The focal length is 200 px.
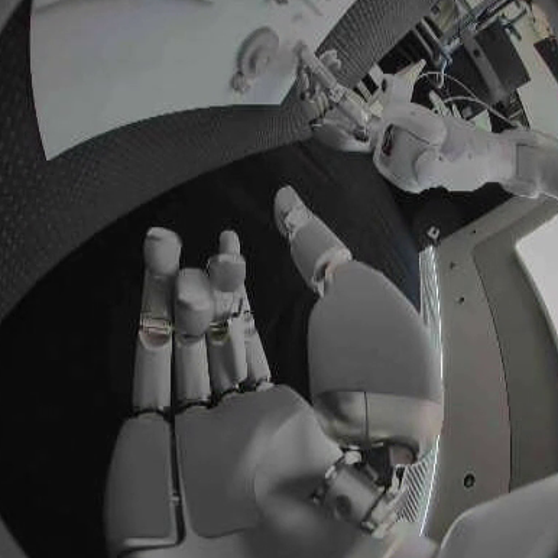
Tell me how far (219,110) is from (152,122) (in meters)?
0.110

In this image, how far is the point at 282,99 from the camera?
0.332 metres

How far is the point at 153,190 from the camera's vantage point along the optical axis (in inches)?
10.29

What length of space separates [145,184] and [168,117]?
0.317 feet

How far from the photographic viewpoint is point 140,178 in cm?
21.6

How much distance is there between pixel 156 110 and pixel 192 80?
0.048 metres

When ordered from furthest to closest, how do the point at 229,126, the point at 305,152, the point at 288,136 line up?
the point at 305,152 → the point at 288,136 → the point at 229,126

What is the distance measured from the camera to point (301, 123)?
0.524 m

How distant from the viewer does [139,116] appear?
141 mm

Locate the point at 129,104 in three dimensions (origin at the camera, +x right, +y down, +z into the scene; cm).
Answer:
(-14.1, -13.2, 12.1)

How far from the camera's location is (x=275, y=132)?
0.455 m

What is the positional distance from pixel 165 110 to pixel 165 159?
3.11 inches

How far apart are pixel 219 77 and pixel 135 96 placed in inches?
4.21

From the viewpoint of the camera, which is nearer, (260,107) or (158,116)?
(158,116)

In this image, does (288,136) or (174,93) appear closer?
(174,93)

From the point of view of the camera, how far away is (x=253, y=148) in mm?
437

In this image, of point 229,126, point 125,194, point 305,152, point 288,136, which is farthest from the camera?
point 305,152

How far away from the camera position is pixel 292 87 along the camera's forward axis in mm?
319

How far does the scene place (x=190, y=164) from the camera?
291 millimetres

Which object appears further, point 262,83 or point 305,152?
point 305,152

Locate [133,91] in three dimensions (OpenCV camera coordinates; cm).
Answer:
(-13.2, -13.8, 11.5)

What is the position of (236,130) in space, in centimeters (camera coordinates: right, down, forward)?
(-7.9, -22.5, 32.1)

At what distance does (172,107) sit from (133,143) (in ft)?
0.185
